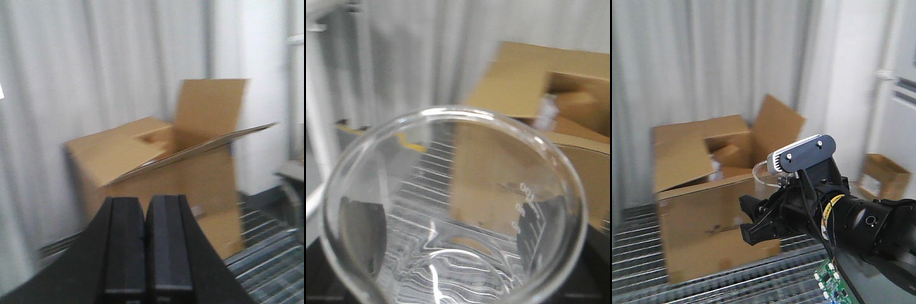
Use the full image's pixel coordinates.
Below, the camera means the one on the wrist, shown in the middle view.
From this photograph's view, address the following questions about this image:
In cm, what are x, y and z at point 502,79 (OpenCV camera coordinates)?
(15.1, -24.6, 105.6)

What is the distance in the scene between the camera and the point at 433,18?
4.281 feet

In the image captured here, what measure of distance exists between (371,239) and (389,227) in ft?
0.06

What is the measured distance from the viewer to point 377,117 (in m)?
1.74

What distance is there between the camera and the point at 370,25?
145.0cm

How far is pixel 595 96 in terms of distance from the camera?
1168mm

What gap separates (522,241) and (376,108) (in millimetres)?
1692

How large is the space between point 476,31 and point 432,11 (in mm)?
220

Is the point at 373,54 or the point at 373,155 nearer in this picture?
the point at 373,155

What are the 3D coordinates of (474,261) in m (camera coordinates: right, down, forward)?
(0.006, 0.044, 0.127)

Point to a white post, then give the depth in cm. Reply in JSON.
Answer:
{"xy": [311, 108], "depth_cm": 121.9}

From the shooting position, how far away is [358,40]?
1482 mm

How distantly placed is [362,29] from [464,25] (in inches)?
19.11

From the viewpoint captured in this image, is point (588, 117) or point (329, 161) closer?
point (588, 117)

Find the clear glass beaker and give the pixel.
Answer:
[529, 203]

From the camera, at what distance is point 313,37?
1.09 meters

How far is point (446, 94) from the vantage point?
161.2 cm

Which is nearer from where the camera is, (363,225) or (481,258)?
(363,225)

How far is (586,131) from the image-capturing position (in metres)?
1.15
